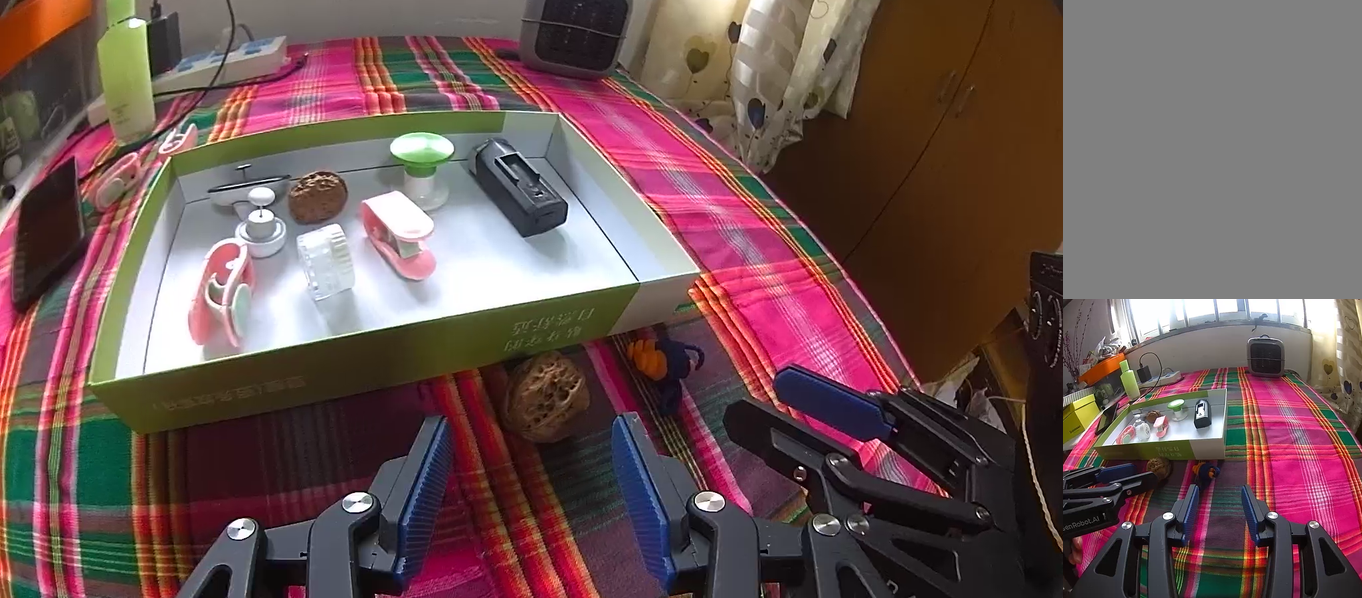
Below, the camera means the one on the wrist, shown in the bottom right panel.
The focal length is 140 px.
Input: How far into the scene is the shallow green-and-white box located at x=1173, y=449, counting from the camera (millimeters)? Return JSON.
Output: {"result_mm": 172}
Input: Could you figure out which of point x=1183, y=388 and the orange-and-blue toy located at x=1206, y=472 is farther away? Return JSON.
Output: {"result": "point x=1183, y=388"}
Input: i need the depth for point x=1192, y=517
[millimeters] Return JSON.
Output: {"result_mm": 86}
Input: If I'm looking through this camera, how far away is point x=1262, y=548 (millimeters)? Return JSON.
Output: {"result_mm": 97}
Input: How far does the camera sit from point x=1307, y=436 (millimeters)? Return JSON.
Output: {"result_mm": 181}
